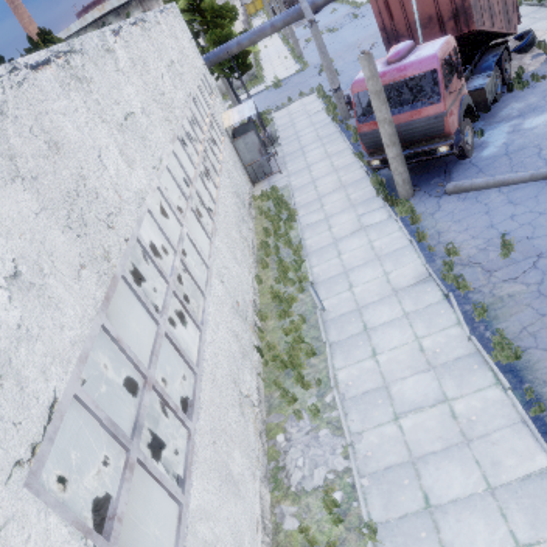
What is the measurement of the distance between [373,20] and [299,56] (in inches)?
282

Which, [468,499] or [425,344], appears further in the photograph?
[425,344]

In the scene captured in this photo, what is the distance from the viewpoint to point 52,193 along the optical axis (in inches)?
258

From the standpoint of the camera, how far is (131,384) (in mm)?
14506

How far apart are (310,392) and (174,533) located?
18.4 feet

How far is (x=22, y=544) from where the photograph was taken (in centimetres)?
373

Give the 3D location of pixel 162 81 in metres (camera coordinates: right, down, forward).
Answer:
(-3.23, -5.51, 15.31)

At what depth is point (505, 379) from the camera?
29.3 feet

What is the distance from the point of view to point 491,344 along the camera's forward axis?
962 cm

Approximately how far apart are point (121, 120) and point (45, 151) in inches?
148

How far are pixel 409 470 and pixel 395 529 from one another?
1.11 metres

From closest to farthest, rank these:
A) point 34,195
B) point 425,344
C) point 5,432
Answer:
1. point 5,432
2. point 34,195
3. point 425,344

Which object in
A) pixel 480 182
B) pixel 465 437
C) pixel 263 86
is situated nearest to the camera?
pixel 465 437

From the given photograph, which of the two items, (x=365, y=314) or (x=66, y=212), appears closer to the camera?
(x=66, y=212)

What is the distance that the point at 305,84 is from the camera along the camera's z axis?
37639mm

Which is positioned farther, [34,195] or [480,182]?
[480,182]

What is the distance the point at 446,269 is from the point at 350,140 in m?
13.1

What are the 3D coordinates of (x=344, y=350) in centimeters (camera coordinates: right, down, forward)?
(171, 189, 1178)

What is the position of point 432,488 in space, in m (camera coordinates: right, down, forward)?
(2.66, 3.61, 7.91)

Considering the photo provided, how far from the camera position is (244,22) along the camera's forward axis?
2736 inches

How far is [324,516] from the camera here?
8.34 meters

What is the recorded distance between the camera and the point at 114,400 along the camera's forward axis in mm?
14222

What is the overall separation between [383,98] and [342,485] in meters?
10.9
